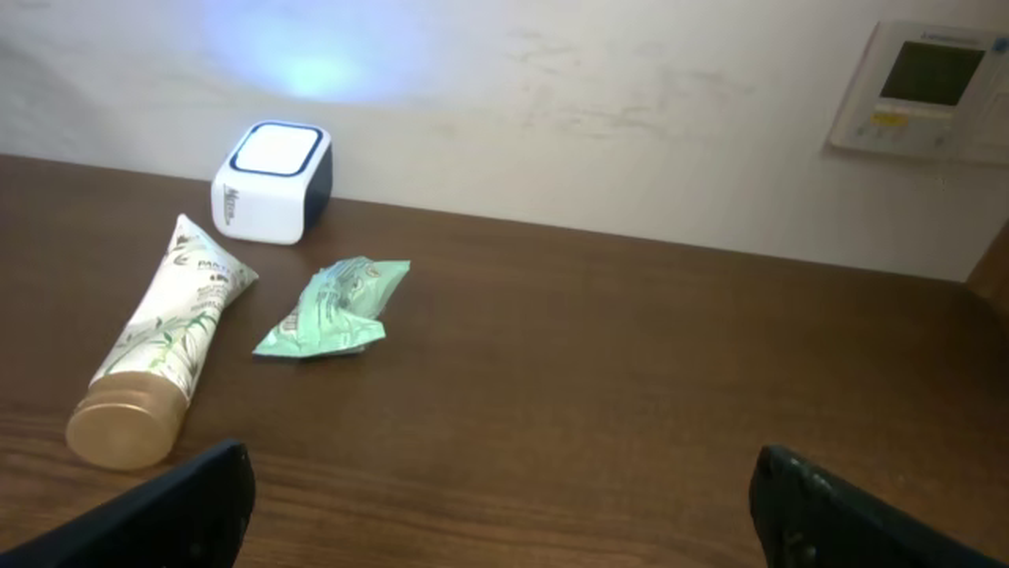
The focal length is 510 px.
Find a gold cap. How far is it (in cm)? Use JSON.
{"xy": [126, 423], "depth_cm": 26.6}
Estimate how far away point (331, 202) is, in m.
0.612
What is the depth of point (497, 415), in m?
0.342
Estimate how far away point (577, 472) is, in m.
0.307
